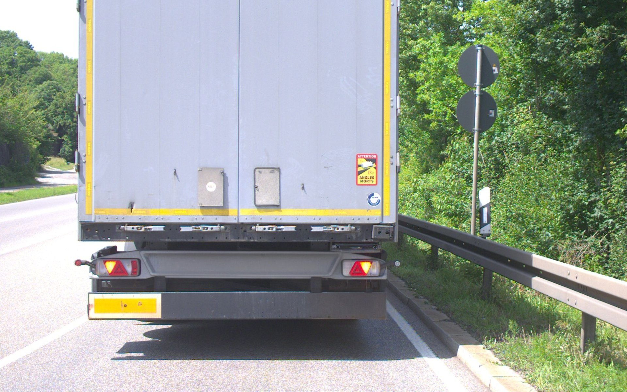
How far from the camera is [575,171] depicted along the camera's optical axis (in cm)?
1681

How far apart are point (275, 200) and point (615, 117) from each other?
8624 millimetres

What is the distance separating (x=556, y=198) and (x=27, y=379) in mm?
12251

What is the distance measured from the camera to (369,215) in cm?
880

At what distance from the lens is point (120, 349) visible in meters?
9.59

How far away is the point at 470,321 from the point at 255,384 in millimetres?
3193

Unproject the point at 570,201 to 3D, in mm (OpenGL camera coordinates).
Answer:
(3991, -147, -17248)

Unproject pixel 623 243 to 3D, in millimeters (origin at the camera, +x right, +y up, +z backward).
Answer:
(4431, -729, -15907)

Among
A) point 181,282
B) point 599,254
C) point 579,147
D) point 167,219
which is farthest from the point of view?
point 579,147

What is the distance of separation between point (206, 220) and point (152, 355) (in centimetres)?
133

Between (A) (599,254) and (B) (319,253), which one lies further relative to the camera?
(A) (599,254)

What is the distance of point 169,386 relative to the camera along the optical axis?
26.6 feet

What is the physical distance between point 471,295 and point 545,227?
14.0ft

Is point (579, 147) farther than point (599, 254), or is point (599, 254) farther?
point (579, 147)

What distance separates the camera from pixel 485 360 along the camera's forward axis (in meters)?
8.67

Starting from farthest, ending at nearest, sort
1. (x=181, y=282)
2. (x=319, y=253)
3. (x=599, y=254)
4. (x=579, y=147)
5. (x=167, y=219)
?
(x=579, y=147) > (x=599, y=254) > (x=319, y=253) > (x=181, y=282) > (x=167, y=219)

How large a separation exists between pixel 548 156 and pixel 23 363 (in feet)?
34.9

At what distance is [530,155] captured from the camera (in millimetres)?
21618

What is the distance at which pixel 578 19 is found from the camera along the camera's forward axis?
1530 centimetres

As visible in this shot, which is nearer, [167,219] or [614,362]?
[614,362]

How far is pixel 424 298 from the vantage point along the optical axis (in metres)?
12.9

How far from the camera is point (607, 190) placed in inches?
673

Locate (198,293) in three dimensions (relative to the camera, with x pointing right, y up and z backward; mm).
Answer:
(-1002, -893, -9882)
